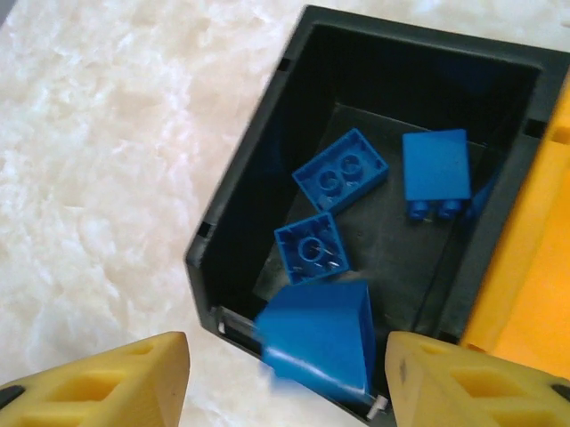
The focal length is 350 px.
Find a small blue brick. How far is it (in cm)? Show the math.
Location: (436, 156)
Edges: (433, 131), (439, 216)
Size in the image = √((439 − 433)² + (216 − 131)²) = 85 px
True size ≈ 4.7 cm
Distance from the camera = focal length × true size / size in the image = 350 × 4.7 / 85 = 19.4 cm
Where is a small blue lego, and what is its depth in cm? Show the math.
Location: (343, 173)
Edges: (309, 197), (373, 150)
Size in the image = √((373 − 309)² + (197 − 150)²) = 79 px
True size ≈ 4.7 cm
Distance from the camera = focal length × true size / size in the image = 350 × 4.7 / 79 = 20.8 cm
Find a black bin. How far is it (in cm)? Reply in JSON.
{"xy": [386, 79], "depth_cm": 19.0}
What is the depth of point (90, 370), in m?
0.070
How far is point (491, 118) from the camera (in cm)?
18.0
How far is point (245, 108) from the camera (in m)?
0.266
